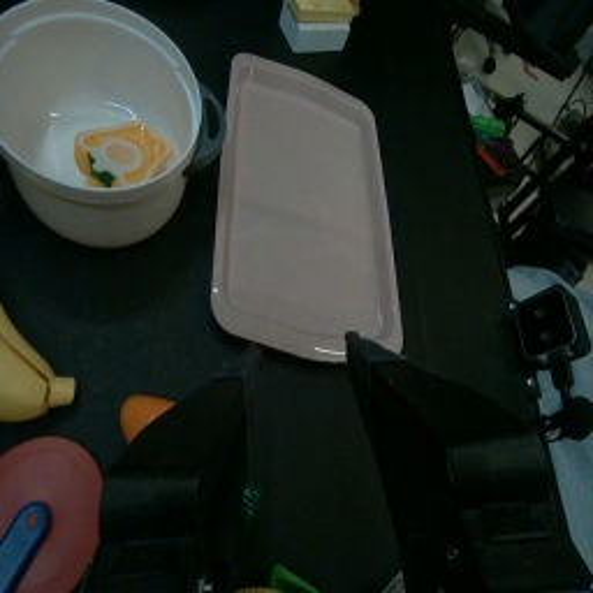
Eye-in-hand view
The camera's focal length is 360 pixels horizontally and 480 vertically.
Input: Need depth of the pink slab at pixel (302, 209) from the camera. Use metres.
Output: About 0.300 metres
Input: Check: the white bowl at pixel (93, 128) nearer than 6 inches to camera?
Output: No
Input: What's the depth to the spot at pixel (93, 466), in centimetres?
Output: About 18.6 centimetres
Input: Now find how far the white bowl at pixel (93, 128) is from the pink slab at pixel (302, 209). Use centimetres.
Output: About 15.8 centimetres
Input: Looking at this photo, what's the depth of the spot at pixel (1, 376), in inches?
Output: About 6.8 inches
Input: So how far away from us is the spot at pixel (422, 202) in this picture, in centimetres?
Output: About 36.1 centimetres
